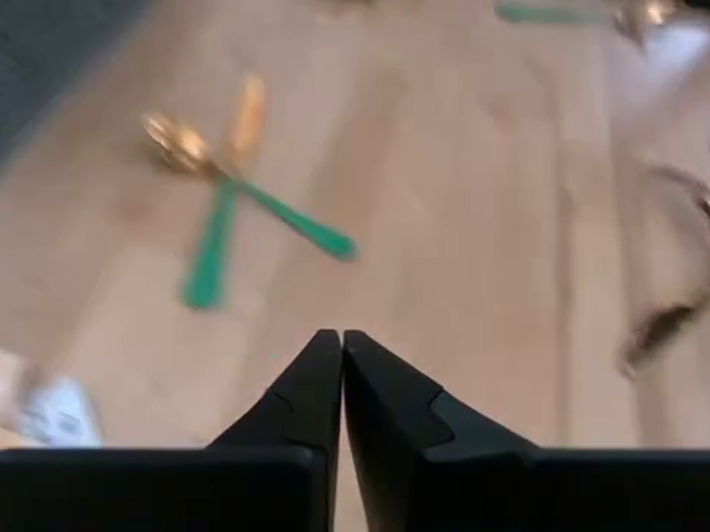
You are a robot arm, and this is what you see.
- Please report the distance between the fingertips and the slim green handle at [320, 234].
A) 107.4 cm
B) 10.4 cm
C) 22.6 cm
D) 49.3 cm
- C
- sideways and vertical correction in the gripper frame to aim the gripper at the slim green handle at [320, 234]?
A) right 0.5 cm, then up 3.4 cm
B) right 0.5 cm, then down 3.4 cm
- B
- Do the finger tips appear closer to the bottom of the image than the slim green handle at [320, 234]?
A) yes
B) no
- A
